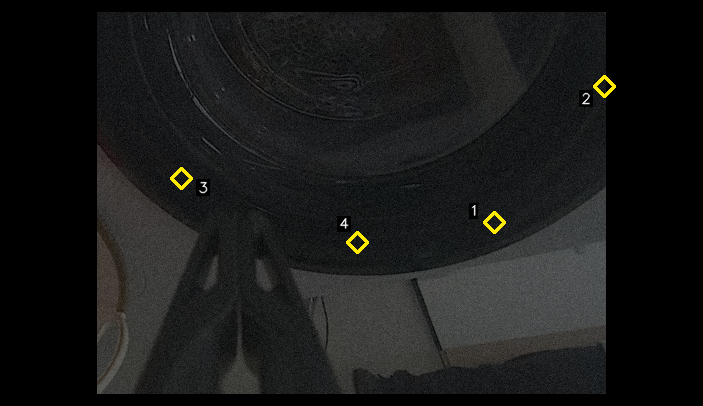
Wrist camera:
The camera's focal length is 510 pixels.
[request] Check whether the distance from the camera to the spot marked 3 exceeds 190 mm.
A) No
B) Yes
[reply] B
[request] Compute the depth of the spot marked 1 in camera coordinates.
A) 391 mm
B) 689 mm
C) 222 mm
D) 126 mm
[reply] A
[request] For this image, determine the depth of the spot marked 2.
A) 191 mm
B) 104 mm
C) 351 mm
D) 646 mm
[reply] C
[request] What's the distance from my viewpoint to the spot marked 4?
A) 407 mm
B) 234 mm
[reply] A
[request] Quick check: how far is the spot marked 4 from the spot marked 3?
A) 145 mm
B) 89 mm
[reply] A
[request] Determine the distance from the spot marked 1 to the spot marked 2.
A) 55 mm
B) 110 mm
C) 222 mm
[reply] B
